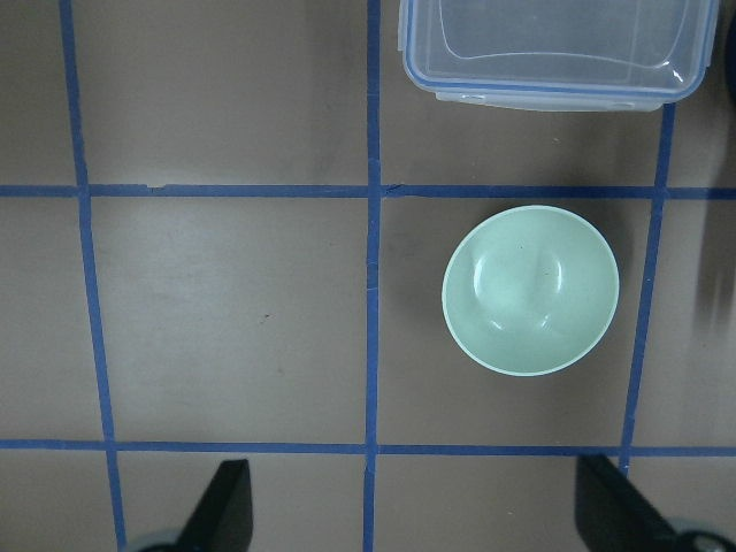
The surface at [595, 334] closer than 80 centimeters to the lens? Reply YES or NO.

YES.

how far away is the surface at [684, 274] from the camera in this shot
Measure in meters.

0.458

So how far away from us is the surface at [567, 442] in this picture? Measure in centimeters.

49.4

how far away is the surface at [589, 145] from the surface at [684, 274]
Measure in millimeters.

141

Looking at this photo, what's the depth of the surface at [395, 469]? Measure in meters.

0.503

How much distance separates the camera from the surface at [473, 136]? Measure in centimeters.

43.5

